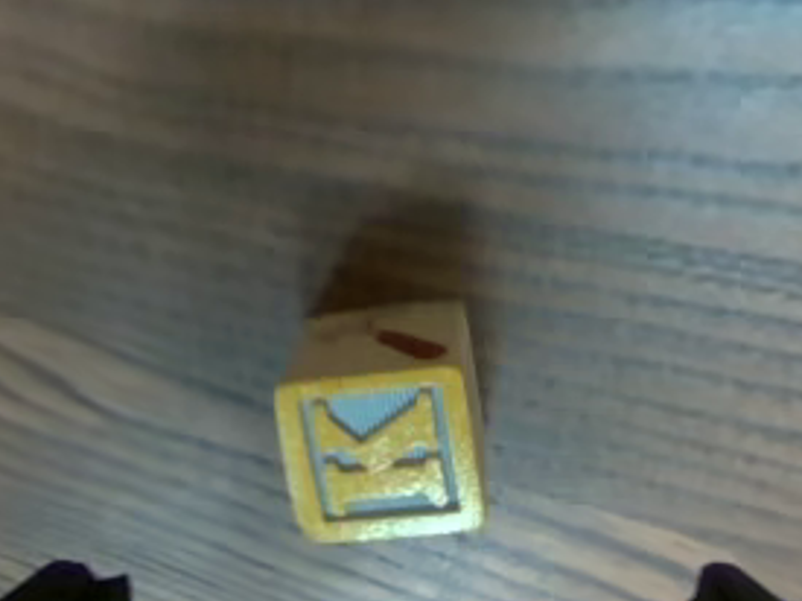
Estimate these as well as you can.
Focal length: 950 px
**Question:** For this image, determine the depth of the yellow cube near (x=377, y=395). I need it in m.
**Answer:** Approx. 0.146m.

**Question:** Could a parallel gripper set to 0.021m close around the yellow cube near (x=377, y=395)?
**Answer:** No.

